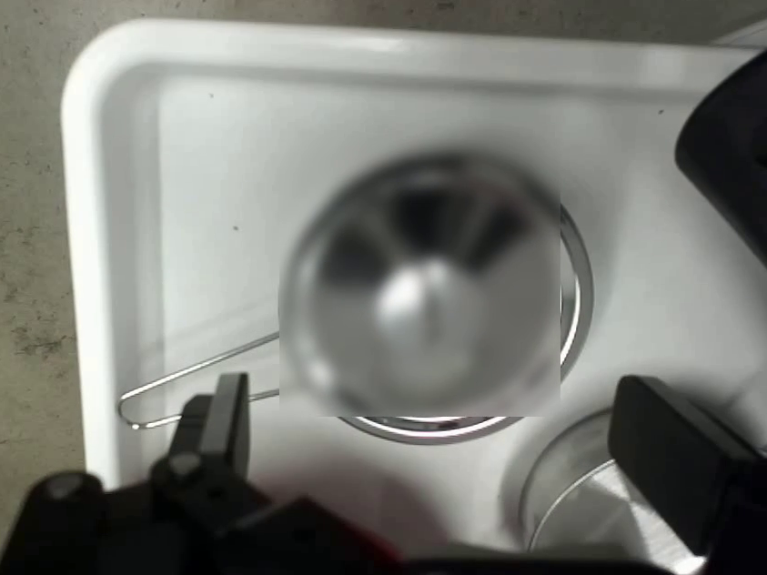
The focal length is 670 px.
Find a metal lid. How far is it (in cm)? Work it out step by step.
Position in the image: (425, 329)
Opposite edges: (280, 283), (560, 283)
Apparent size = 560 - 280 = 280 px
Real size ≈ 9.0 cm
Depth = focal length × real size / apparent size = 670 × 9.0 / 280 = 21.5 cm
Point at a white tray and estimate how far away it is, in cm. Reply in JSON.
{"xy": [89, 265], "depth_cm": 22.4}
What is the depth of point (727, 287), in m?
0.234
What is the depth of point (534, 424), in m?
0.257
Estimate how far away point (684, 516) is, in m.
0.133
